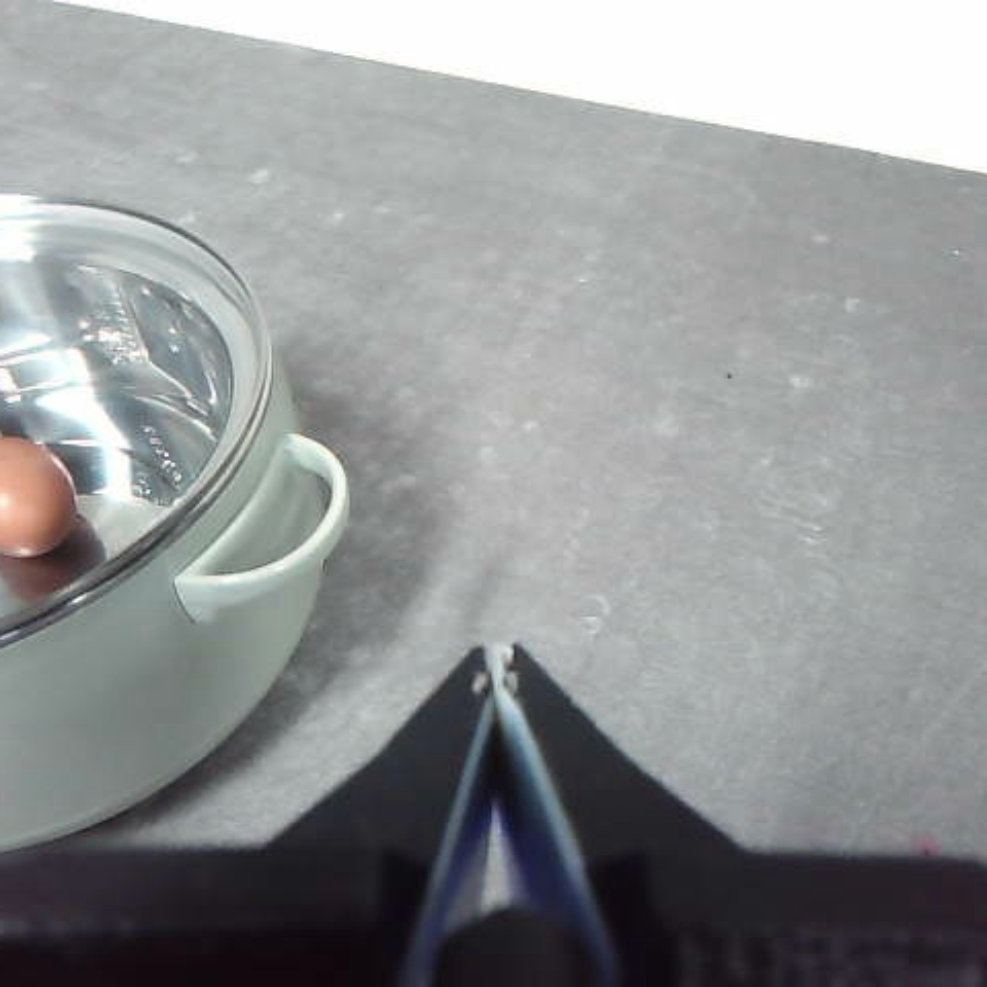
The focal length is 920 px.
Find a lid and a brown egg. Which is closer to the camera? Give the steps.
Lid: at (77, 327), depth: about 41.6 cm
Brown egg: at (13, 488), depth: about 35.8 cm
Comparison: 35.8 < 41.6
Answer: brown egg
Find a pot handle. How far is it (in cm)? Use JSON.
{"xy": [204, 591], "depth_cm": 29.5}
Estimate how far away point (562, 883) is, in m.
0.08
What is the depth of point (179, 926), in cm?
5.2
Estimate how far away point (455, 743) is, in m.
0.10
